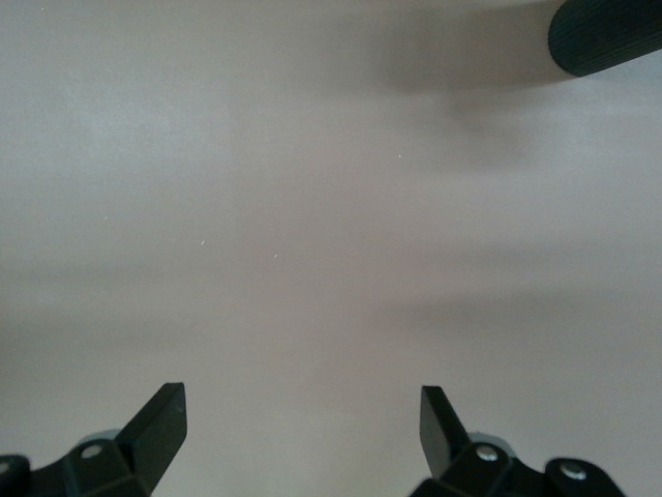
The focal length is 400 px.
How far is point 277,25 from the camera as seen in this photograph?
48.3 cm

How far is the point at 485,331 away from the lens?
56.7 cm

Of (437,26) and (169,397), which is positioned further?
(437,26)

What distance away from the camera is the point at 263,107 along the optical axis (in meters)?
0.502

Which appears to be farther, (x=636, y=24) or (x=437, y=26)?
(x=437, y=26)

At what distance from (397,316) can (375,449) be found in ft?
0.704

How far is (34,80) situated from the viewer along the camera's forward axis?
1.606 feet

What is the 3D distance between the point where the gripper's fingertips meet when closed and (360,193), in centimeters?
38.8

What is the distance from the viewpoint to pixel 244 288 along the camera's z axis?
547 millimetres

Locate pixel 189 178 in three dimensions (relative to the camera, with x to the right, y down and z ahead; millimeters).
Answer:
(-186, -93, 517)

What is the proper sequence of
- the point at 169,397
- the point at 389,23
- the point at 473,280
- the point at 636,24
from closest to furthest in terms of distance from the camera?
the point at 169,397, the point at 636,24, the point at 389,23, the point at 473,280

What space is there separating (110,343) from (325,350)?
0.303m

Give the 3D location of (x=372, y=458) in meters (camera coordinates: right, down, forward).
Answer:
(0.060, 0.316, 0.604)

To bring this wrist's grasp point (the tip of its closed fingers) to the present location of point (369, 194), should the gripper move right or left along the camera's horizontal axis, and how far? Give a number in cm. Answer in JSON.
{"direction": "right", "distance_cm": 5.8}

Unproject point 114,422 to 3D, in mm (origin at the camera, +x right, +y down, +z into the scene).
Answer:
(-323, 255, 584)

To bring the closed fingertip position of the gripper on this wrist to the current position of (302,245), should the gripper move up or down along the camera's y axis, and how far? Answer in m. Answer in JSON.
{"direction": "up", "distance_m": 0.065}

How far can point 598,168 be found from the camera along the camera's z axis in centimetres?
52.5

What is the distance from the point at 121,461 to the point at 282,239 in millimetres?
434

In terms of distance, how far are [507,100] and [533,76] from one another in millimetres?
43

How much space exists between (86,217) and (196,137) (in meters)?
0.183

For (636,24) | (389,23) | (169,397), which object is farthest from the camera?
(389,23)

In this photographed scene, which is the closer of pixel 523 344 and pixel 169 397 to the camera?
pixel 169 397

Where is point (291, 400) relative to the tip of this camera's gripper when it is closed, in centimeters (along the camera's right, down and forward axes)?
(-5.1, 15.9, 41.9)

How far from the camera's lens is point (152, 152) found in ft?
1.672

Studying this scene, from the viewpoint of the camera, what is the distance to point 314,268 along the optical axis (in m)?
0.544

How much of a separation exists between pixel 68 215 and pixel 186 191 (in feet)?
0.528

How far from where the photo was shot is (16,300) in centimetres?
54.4
